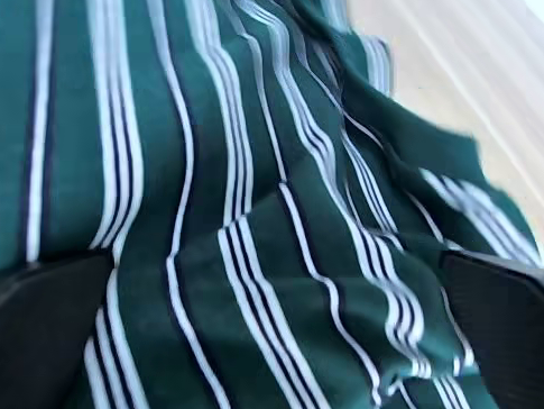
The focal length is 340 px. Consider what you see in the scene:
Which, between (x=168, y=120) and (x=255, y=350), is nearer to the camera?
(x=255, y=350)

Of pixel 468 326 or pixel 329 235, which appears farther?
pixel 329 235

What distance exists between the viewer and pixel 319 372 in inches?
3.22

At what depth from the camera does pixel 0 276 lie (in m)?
0.056

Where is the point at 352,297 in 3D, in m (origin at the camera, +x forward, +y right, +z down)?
(0.095, 0.023, 0.026)

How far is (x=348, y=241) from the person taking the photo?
4.25 inches

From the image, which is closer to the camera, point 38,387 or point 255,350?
point 38,387

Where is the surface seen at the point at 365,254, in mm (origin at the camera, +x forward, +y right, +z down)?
(107, 29, 16)

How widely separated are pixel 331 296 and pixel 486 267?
36 millimetres

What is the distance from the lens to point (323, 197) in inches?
4.53

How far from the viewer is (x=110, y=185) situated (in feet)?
0.283

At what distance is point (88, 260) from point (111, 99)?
51mm

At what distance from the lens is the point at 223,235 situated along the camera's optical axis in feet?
0.312

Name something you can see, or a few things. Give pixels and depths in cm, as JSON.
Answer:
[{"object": "striped cloth", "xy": [218, 169], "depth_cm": 10.6}]

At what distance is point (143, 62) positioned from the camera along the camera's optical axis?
11.0 cm

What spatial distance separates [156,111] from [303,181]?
5.1 cm

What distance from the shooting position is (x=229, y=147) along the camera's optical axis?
112 millimetres

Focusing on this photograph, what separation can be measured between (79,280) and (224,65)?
3.60 inches
